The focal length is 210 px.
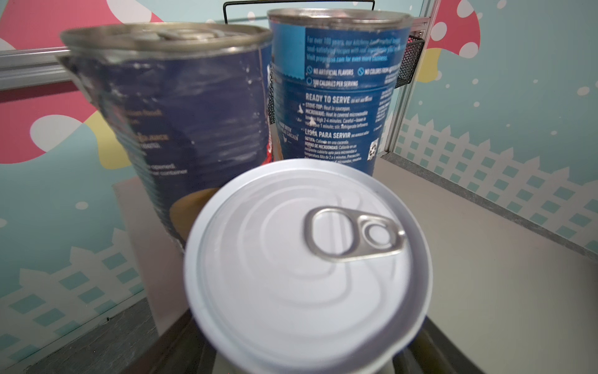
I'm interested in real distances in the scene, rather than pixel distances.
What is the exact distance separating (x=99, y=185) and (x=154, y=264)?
1.092 ft

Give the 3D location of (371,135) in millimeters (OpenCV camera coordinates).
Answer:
(44, -27, 136)

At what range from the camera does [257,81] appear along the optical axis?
0.081 m

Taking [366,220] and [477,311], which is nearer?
[366,220]

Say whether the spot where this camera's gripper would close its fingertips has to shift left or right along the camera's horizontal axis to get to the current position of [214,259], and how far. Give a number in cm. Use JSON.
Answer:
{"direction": "left", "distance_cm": 2.6}

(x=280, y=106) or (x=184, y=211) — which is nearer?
(x=184, y=211)

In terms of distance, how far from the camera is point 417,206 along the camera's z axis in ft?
0.544

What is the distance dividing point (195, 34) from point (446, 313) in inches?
6.43

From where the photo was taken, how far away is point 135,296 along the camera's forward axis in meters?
0.460

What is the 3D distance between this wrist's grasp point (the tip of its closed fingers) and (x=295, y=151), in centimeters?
8.6

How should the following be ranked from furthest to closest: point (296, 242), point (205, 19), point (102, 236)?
1. point (102, 236)
2. point (205, 19)
3. point (296, 242)

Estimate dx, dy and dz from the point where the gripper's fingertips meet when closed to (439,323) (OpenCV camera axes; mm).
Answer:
(69, 16, 10)

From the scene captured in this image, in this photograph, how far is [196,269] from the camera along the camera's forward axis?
0.061 meters

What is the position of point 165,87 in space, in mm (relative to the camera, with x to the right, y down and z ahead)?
(-43, -27, 65)

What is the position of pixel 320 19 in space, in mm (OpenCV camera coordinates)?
(8, -69, 95)

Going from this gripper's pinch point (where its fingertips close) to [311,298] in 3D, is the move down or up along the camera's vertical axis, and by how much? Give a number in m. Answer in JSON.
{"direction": "up", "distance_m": 0.020}

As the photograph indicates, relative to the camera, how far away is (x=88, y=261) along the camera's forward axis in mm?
384

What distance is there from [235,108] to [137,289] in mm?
585

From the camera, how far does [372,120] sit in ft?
0.420

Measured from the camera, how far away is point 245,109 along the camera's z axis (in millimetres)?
82

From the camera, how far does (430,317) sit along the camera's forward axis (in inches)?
4.19

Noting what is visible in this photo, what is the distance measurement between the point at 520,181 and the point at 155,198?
36.10 inches

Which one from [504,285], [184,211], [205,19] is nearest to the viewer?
[184,211]

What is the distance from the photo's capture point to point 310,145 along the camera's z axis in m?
0.135

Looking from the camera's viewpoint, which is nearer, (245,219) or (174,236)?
(245,219)

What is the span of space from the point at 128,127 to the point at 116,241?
1.513ft

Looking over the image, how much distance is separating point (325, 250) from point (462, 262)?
4.48 inches
